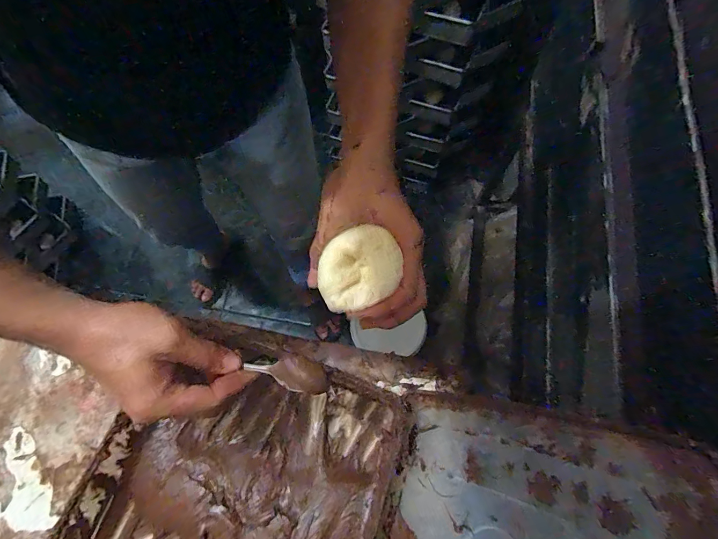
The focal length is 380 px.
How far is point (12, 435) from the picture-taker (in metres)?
0.447

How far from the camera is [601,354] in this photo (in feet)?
1.218

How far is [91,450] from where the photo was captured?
17.23 inches

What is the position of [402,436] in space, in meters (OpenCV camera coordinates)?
(0.048, 0.182, 0.408)

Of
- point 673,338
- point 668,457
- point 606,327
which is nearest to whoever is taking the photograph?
point 668,457

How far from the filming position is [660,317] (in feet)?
1.024

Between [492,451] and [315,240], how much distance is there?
240 millimetres

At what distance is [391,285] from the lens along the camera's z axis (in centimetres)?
27.3

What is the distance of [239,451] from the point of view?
41.6cm

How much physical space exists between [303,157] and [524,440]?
1.520ft

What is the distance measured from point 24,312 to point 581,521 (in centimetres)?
42.1

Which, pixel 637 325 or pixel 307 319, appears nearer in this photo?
pixel 637 325

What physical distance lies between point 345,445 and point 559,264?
1.079ft

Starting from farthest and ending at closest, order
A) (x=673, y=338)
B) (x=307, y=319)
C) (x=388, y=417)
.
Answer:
1. (x=307, y=319)
2. (x=388, y=417)
3. (x=673, y=338)

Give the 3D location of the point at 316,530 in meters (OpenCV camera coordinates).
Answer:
(-0.042, 0.261, 0.375)

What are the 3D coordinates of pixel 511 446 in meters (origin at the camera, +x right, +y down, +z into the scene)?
(0.130, 0.151, 0.319)

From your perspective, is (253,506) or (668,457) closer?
(668,457)

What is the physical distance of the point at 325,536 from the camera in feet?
1.226

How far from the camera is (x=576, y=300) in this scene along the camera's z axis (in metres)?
0.414

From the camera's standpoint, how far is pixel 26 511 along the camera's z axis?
1.363 ft

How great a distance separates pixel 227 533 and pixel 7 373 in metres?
0.351

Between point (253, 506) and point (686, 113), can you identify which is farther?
point (253, 506)

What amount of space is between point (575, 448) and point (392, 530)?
0.200 metres
